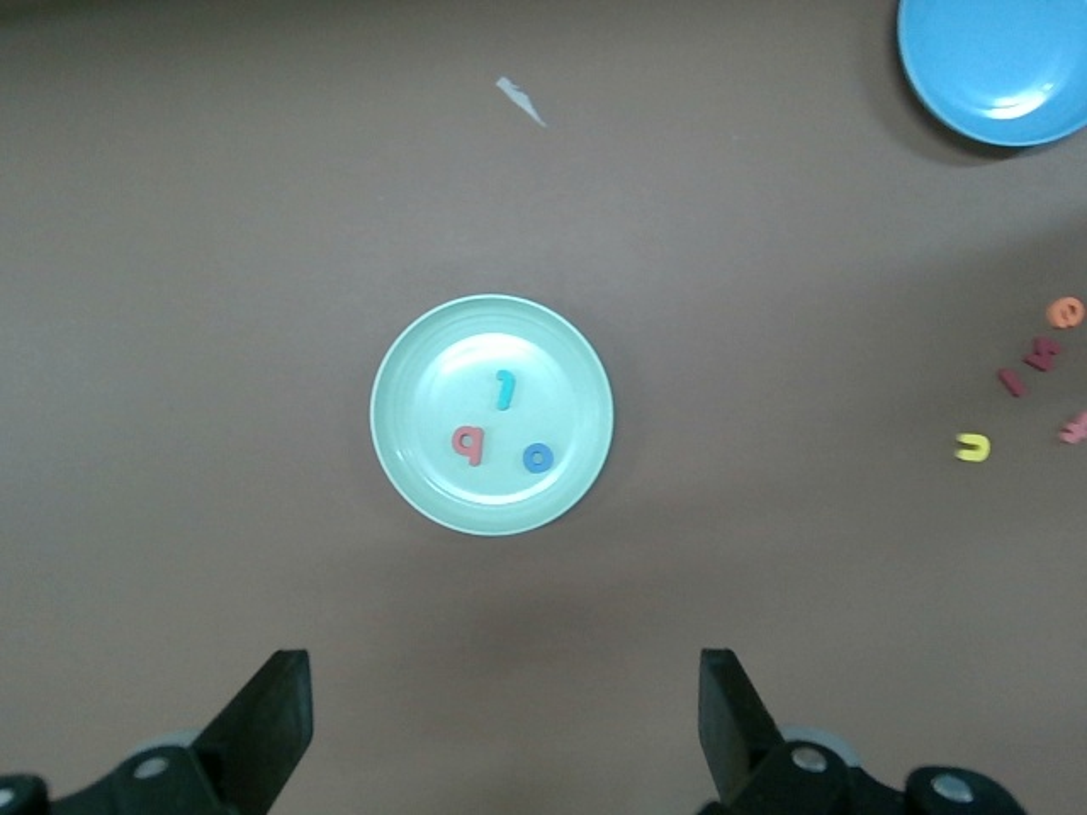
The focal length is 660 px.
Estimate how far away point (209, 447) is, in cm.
56.0
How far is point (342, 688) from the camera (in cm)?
57.5
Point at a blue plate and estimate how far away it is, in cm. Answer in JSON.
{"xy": [997, 67], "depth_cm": 54.7}
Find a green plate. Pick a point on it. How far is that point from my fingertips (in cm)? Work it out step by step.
Where the fingertips would meet: pixel (507, 664), depth ≈ 16.4 cm
Green plate: pixel (493, 415), depth ≈ 55.7 cm
Ahead = object depth - fingertip depth = 55.7 - 16.4 = 39.3 cm
Right of the fingertips ≈ -3.6 cm
Down from the fingertips ≈ -6.2 cm
Total distance = √(ahead² + right² + down²) = √(39.3² + (-3.6)² + (-6.2)²) = 39.9 cm
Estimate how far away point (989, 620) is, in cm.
58.2
